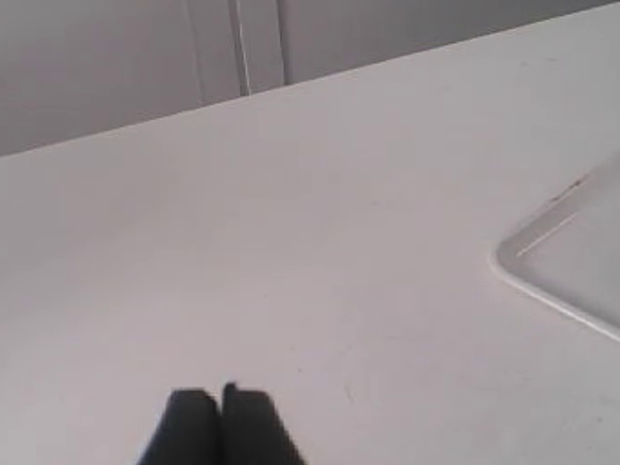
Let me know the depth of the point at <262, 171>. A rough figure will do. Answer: 0.68 m.
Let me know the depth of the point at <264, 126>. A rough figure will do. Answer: 0.73 m.
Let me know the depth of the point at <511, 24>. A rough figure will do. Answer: 1.31 m.
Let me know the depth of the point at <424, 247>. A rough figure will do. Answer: 0.59 m.
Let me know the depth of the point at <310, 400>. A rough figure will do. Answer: 0.49 m.
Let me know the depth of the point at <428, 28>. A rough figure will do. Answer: 1.27 m.
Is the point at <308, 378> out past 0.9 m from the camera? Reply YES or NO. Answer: NO.
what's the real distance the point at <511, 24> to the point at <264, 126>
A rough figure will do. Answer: 0.69 m.
